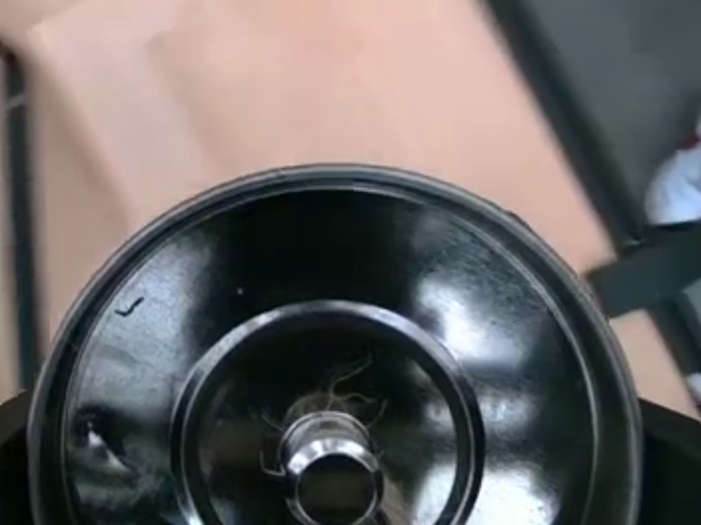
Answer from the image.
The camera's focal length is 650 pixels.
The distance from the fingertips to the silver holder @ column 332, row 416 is 2.8 cm.
